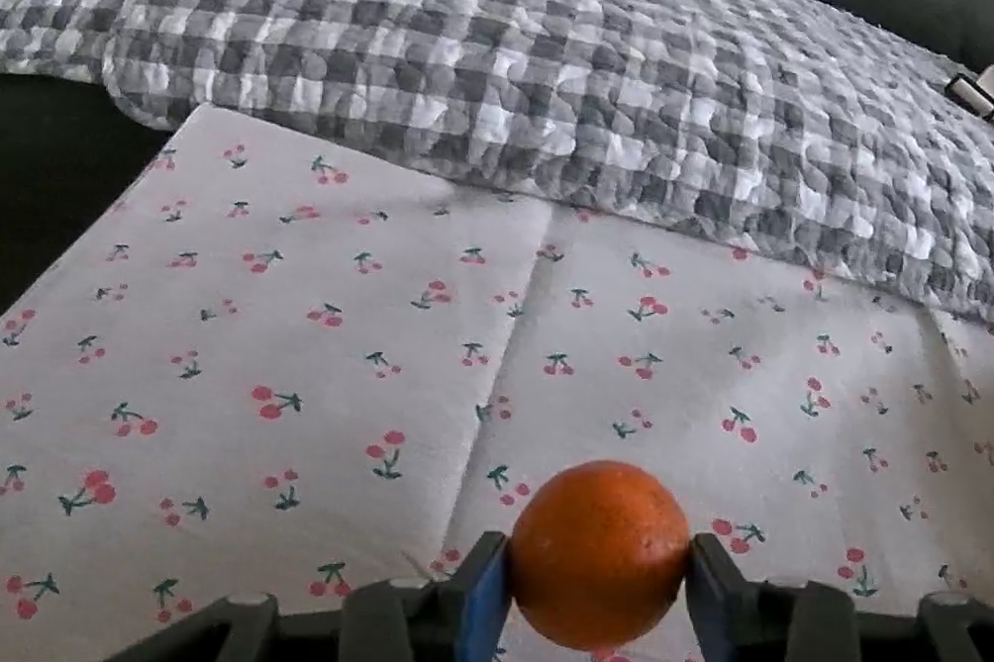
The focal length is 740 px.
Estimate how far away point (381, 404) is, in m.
0.229
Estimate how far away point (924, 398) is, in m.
0.299
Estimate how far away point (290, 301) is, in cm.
25.2
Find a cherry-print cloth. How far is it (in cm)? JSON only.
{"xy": [310, 365], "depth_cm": 23.3}
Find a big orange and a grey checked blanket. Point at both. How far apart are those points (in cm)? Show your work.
Big orange: at (596, 552), depth: about 13.1 cm
Grey checked blanket: at (541, 52), depth: about 33.3 cm
Difference in the image plane: about 19.0 cm
Depth difference = 33.3 - 13.1 = 20.2 cm
Distance = sqrt(difference in the image plane^2 + depth difference^2) = sqrt(19.0^2 + 20.2^2) = 27.7 cm
